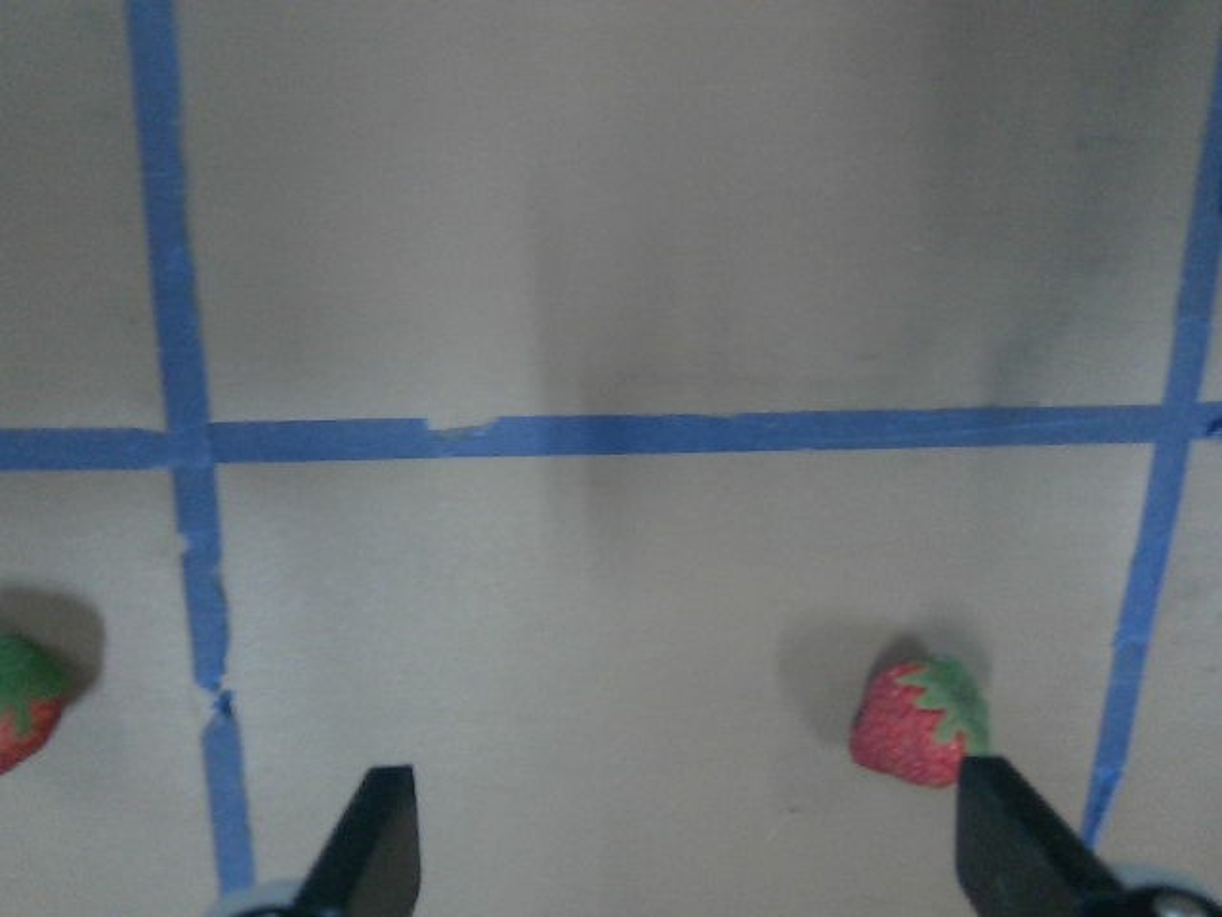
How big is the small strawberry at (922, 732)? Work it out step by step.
Actual span ≈ 3.3 cm
Edges: (906, 781), (948, 658)
Apparent span = √((948 - 906)² + (781 - 658)²) = 130 px
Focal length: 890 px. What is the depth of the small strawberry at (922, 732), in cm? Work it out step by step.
Depth = focal length · actual span / apparent span = 890 · 3.3 / 130 = 22.6 cm
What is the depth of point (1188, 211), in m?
0.214
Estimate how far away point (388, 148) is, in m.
0.194
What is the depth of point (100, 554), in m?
0.209
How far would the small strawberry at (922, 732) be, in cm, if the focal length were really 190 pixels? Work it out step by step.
Depth = focal length · actual span / apparent span = 190 · 3.3 / 130 = 4.8 cm
